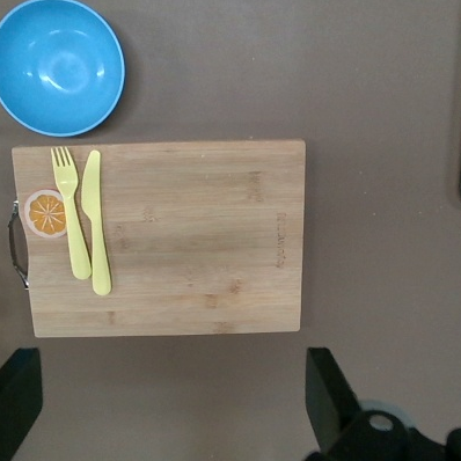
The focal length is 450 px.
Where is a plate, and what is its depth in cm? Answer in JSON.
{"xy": [56, 60], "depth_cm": 47.5}
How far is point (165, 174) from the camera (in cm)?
50.8
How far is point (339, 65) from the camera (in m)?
0.493
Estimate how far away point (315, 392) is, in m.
0.135
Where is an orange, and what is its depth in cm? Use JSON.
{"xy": [43, 209], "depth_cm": 51.0}
